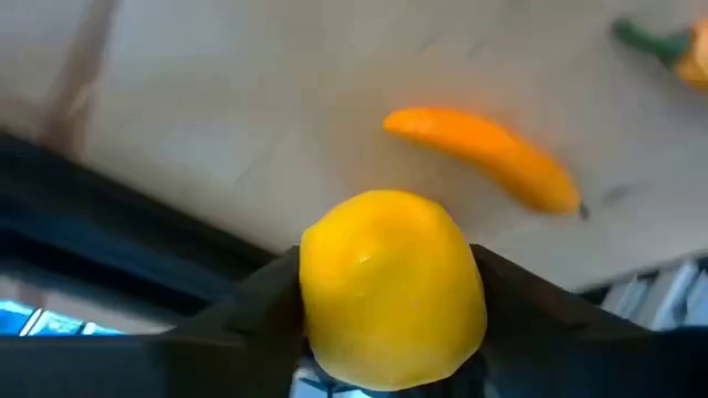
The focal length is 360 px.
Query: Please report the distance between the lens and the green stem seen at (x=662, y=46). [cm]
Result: Around 7.8 cm.
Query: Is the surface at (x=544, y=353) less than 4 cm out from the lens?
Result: No.
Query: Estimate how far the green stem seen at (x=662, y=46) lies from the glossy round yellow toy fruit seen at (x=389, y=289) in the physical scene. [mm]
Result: Around 80 mm.
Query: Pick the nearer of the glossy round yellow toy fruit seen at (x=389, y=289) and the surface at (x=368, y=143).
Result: The glossy round yellow toy fruit seen at (x=389, y=289).
